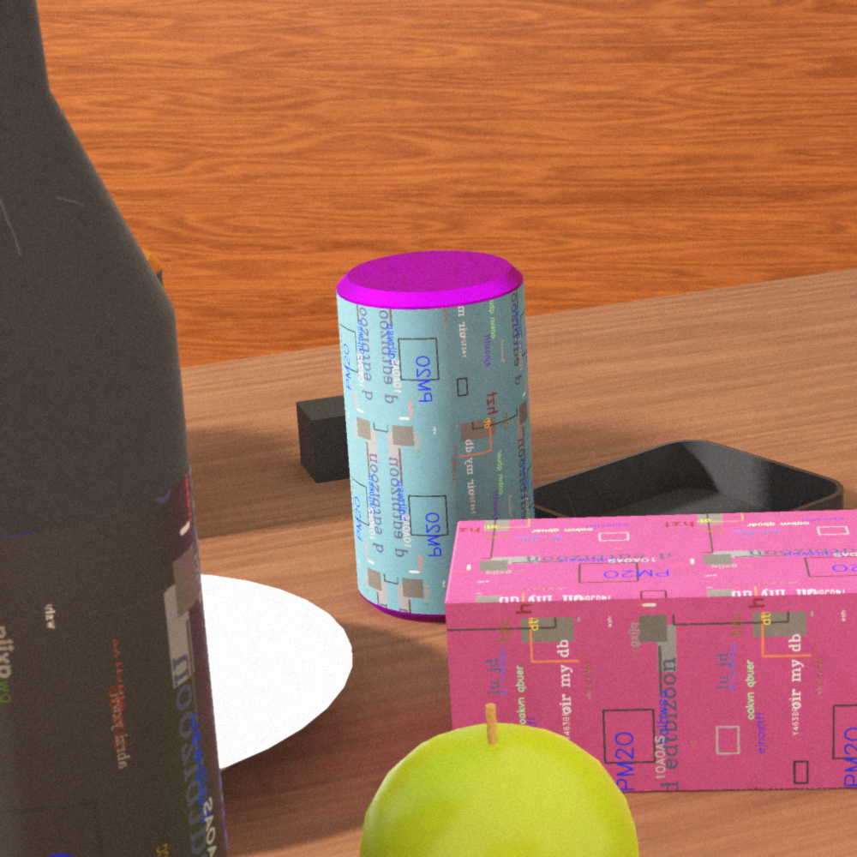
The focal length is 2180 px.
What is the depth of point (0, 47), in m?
0.45
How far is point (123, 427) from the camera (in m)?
0.47
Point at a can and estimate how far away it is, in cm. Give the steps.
Location: (431, 416)
Edges: (348, 443), (530, 430)
Span in pixels = sqrt((530 - 348)**2 + (443 - 430)**2) = 182 px
Physical span ~ 6.5 cm
Depth = focal length * physical span / span in pixels = 2180 * 6.5 / 182 = 77.9 cm
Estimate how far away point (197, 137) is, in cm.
351.2
